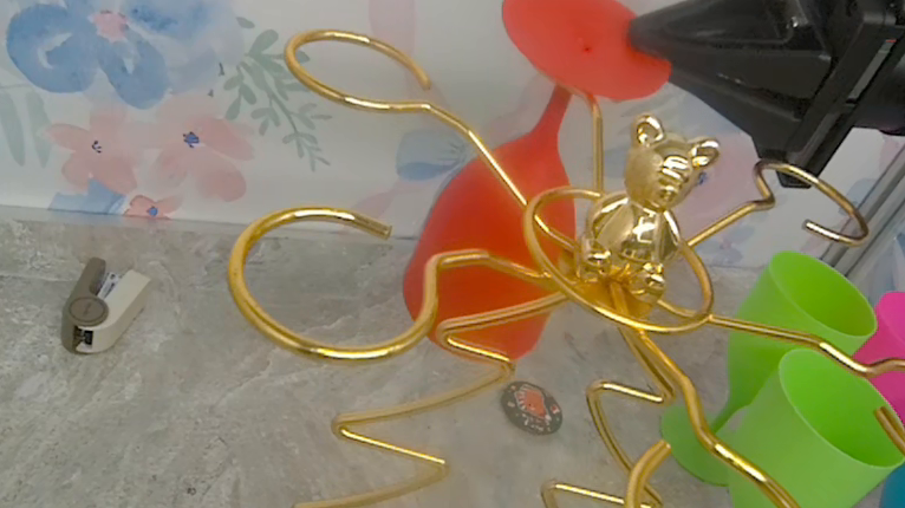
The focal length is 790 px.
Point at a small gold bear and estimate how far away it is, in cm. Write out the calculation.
Location: (635, 233)
Edges: (614, 284), (673, 136)
Apparent span = √((673 − 614)² + (284 − 136)²) = 159 px
True span ≈ 4.6 cm
Depth = focal length × true span / apparent span = 790 × 4.6 / 159 = 22.9 cm
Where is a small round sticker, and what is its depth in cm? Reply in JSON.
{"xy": [532, 410], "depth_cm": 61.0}
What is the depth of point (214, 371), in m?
0.54
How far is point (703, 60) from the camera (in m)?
0.34
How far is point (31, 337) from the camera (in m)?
0.51
